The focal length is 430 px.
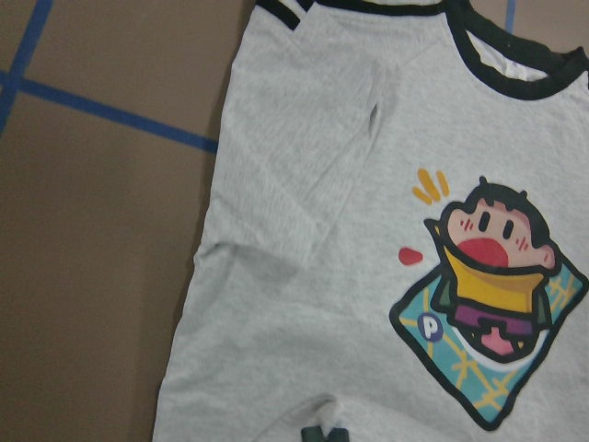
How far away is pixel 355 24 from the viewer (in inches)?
15.18

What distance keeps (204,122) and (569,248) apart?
0.369 meters

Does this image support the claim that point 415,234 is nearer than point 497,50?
Yes

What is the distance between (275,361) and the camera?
319 mm

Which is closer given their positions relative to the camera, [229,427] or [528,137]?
[229,427]

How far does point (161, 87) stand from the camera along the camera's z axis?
0.326 meters

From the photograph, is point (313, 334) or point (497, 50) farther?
point (497, 50)

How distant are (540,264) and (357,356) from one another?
211 millimetres

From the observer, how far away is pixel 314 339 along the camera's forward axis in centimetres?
32.6

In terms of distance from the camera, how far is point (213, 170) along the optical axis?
329 millimetres

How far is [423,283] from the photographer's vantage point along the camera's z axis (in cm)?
36.7

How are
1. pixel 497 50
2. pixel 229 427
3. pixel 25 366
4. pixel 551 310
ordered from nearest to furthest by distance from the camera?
pixel 25 366 → pixel 229 427 → pixel 551 310 → pixel 497 50

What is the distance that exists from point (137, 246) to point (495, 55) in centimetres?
38.6

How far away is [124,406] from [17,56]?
0.255 meters

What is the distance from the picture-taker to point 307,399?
32.1 cm

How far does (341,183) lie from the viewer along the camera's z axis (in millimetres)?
359

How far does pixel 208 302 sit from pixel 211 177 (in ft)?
0.309

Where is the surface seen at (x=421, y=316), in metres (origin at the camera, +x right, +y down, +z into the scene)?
(0.107, 0.078, 0.362)

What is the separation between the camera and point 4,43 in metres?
0.299

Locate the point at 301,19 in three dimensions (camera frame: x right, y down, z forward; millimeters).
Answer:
(6, -175, 368)

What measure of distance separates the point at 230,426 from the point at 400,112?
0.295 metres

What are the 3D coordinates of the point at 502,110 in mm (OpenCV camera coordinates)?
(204, -111, 422)

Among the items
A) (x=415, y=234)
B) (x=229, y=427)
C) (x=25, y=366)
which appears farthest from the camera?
(x=415, y=234)
